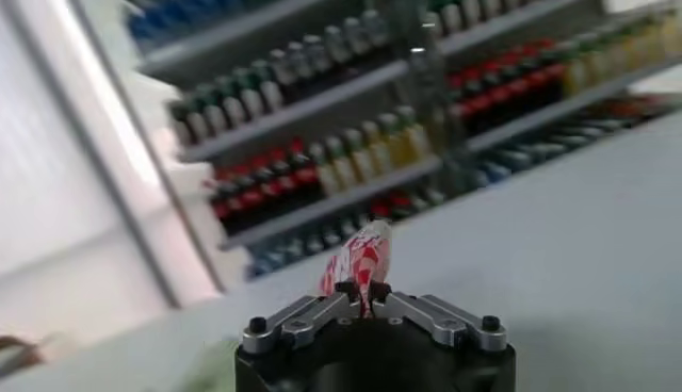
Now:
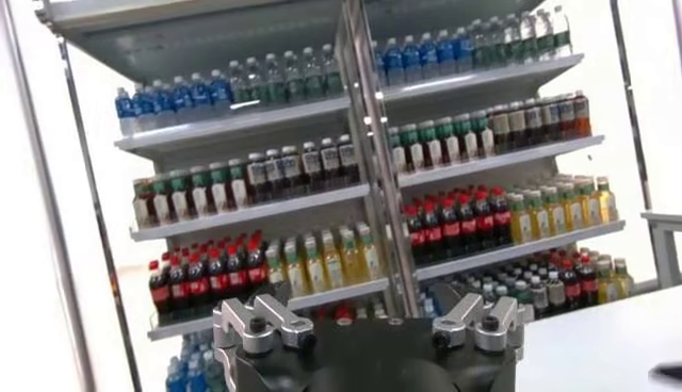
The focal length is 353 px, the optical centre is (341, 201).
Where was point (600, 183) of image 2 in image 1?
[671, 8]
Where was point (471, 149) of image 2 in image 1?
[511, 0]
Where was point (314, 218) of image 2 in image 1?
[350, 115]
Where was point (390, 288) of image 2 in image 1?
[441, 163]
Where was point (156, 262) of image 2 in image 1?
[209, 180]
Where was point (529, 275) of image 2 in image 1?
[587, 129]
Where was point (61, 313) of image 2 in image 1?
[134, 252]
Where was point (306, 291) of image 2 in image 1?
[357, 181]
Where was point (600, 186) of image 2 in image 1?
[671, 12]
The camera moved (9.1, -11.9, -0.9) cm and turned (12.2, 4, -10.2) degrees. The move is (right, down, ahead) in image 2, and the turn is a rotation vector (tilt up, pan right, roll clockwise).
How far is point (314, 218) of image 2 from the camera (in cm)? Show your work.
In image 1: (350, 115)
Lens distortion: small
With the camera's turn undone = (350, 115) rotated by (-12.2, -4, 10.2) degrees = (334, 192)
Shift in y = 192 - 218 = -26 px
Pixels from centre = 192 - 201 = -9 px
Depth = (focal length * move down - pixels from centre * move ahead) / shift = (353 * (-11.9) - (-9) * (-0.9)) / (-26) = (-4200.7 - 8.1) / (-26) = -4208.8 / (-26) = 161.9 cm
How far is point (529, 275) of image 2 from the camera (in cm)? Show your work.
In image 1: (587, 129)
Lens distortion: small
With the camera's turn undone = (587, 129) rotated by (-12.2, -4, 10.2) degrees = (552, 246)
Shift in y = 246 - 275 = -29 px
Pixels from centre = 246 - 201 = 45 px
Depth = (focal length * move down - pixels from centre * move ahead) / shift = (353 * (-11.9) - 45 * (-0.9)) / (-29) = (-4200.7 - (-40.5)) / (-29) = -4160.2 / (-29) = 143.5 cm
